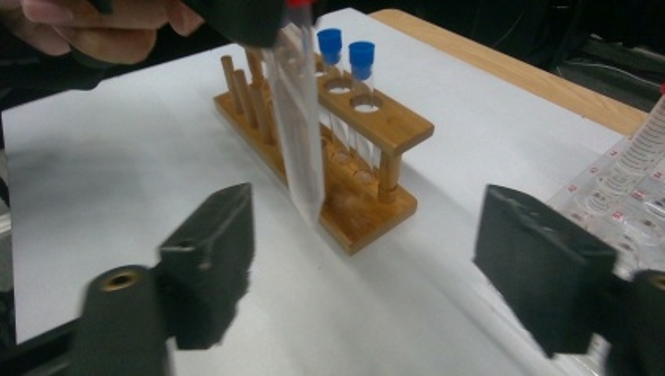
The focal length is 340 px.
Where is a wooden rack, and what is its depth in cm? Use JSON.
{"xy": [367, 204], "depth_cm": 26.1}
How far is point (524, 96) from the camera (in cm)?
38.0
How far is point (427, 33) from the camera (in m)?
0.55
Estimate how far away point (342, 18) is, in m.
0.55
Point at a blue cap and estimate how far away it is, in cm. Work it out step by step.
Location: (361, 49)
Edge pixels: (362, 41), (362, 79)
Apparent size = 79 - 41 = 38 px
Actual size ≈ 2.2 cm
Distance = focal length · actual size / apparent size = 340 · 2.2 / 38 = 19.7 cm
